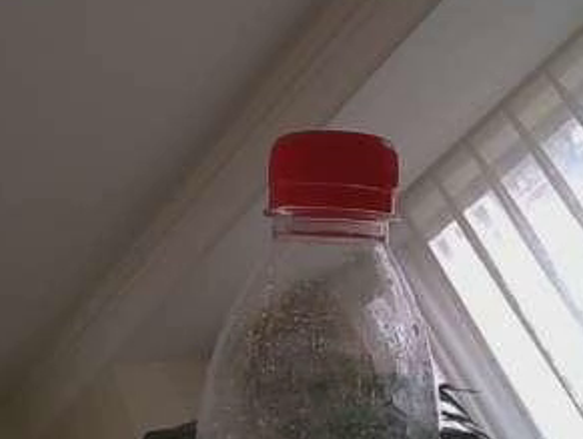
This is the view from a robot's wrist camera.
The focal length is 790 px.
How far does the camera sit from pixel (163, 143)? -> 246.2 cm from the camera.
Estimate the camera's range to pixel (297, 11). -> The depth is 225.2 cm.
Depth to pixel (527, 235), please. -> Looks like 279.1 cm.
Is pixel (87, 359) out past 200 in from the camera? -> No.
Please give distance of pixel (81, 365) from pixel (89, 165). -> Around 104.1 cm.
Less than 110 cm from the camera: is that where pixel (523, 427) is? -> No.
